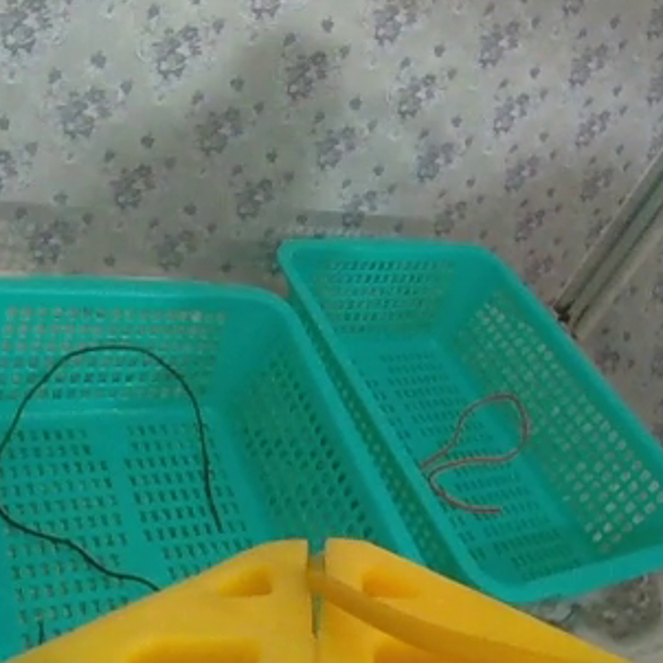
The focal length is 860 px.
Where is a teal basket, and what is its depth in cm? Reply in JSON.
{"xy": [424, 328], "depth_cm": 87.7}
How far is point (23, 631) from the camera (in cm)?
50.3
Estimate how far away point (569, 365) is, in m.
0.773
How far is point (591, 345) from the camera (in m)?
1.076
